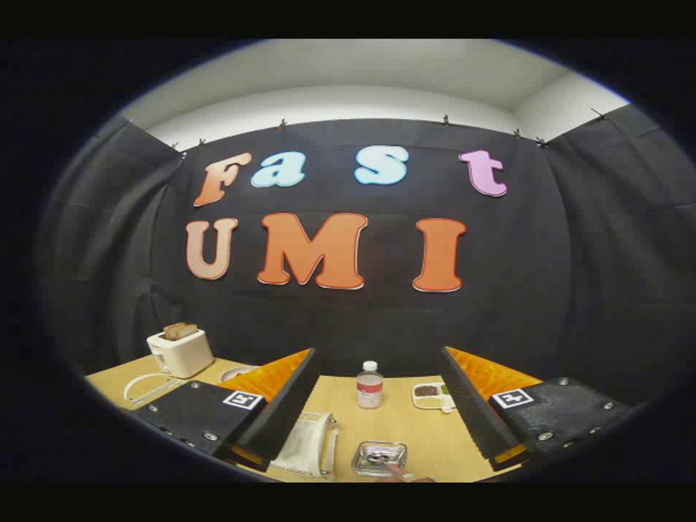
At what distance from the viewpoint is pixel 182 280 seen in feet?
2.46

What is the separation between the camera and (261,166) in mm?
747

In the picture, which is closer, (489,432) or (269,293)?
(489,432)

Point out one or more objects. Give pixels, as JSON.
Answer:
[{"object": "white dish rack", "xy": [307, 444]}, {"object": "white cap", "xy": [370, 367]}, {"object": "small clear square basket", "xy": [378, 457]}, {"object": "light wooden table", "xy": [411, 428]}]

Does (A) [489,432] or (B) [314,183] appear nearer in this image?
(A) [489,432]

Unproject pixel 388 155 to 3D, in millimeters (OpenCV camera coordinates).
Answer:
(128, -351, 695)

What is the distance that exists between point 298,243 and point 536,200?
34.34 inches

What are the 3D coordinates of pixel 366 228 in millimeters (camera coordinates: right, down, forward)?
(54, -96, 683)

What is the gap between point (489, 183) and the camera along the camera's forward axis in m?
0.65

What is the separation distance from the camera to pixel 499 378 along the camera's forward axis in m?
0.08

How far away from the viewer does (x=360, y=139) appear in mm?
713

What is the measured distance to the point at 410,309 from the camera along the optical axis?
2.142 ft

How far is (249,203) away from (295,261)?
10.99 inches

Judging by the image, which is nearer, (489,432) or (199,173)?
(489,432)

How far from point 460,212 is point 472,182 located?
12.6cm

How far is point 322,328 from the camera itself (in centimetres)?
67.5

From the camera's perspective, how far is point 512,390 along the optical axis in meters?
0.07

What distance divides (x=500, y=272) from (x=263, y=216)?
0.80 metres
